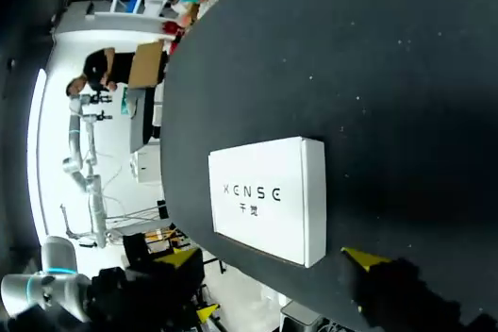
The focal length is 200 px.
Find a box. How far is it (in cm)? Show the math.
Position in the image: (266, 199)
Edge pixels: (267, 141), (267, 254)
Size in the image = 254 - 141 = 113 px
Physical size ~ 14.8 cm
Depth = focal length * physical size / size in the image = 200 * 14.8 / 113 = 26.2 cm
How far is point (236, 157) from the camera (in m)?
0.284
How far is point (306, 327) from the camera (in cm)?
81.4
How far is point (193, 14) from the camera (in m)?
1.903
